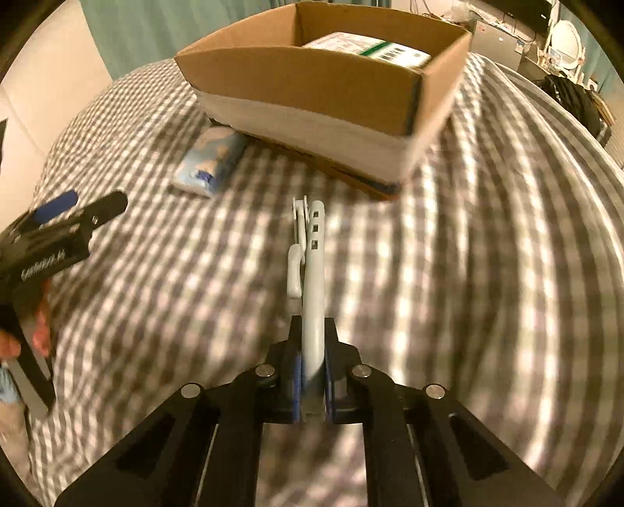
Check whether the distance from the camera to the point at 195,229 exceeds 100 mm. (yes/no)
Yes
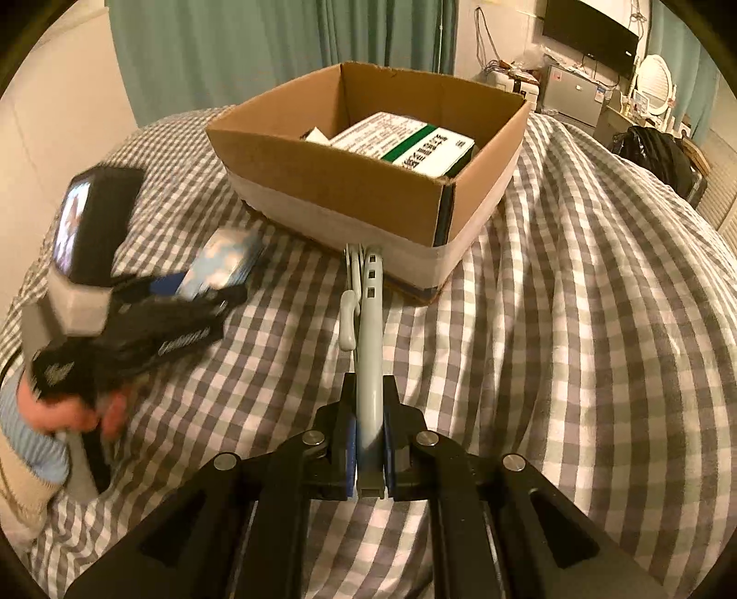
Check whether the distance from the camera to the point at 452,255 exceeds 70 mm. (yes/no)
Yes
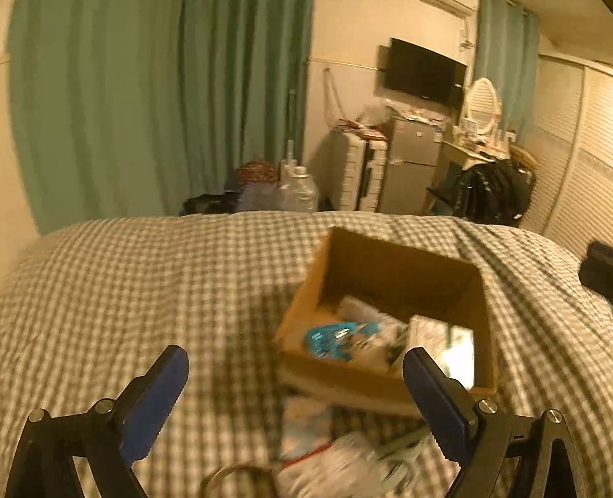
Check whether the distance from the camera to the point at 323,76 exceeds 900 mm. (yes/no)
Yes
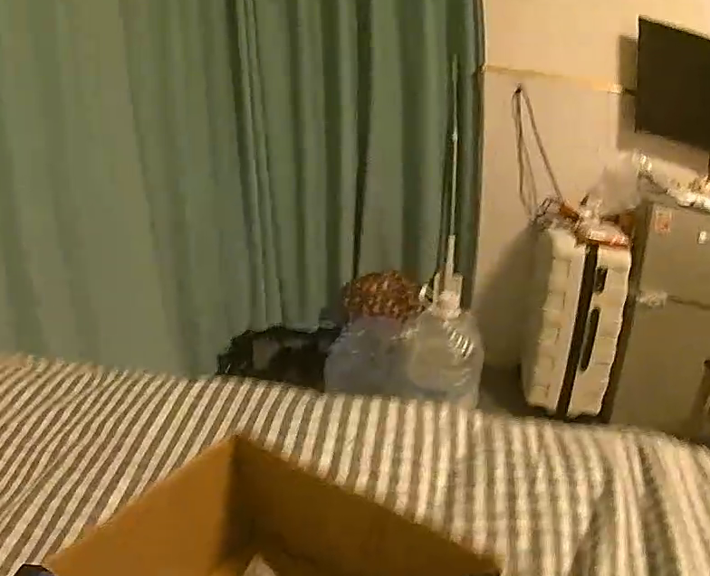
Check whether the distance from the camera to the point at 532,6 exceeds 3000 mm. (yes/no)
No
